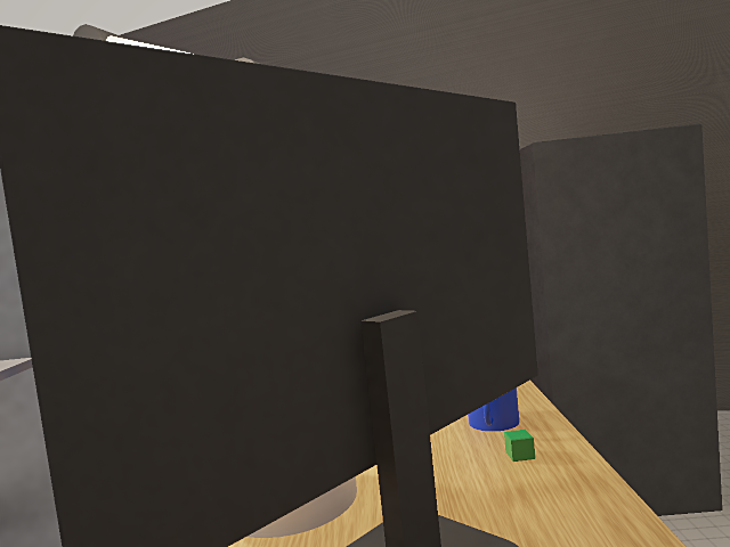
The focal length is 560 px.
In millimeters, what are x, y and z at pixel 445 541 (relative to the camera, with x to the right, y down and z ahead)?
(90, 300, 627)

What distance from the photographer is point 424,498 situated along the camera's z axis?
0.562 metres

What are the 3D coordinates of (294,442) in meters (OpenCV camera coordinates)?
(-0.060, 0.145, 0.480)

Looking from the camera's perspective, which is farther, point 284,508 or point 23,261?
point 284,508

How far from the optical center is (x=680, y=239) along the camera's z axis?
177.2 centimetres

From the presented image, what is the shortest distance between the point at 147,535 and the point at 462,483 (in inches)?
19.49

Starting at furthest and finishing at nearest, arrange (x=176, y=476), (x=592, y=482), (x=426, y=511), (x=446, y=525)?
(x=592, y=482), (x=446, y=525), (x=426, y=511), (x=176, y=476)

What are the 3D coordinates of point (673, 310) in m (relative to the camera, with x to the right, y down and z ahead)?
(0.984, 0.118, 1.793)

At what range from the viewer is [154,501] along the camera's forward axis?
393 mm

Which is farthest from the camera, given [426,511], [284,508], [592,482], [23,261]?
[592,482]

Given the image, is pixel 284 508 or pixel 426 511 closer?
pixel 284 508

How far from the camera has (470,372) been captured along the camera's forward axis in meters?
0.667

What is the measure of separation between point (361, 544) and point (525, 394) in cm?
57.9

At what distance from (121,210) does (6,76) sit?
100mm

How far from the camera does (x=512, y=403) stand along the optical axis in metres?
0.954

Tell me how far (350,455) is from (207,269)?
0.747 ft

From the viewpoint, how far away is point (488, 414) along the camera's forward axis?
91.3 cm

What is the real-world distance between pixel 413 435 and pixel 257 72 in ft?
1.189

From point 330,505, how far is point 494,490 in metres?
0.220

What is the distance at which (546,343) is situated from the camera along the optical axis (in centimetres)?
183.4

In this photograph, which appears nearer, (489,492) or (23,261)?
(23,261)

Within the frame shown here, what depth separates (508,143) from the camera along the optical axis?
73.4 centimetres

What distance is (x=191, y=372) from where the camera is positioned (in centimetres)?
41.4
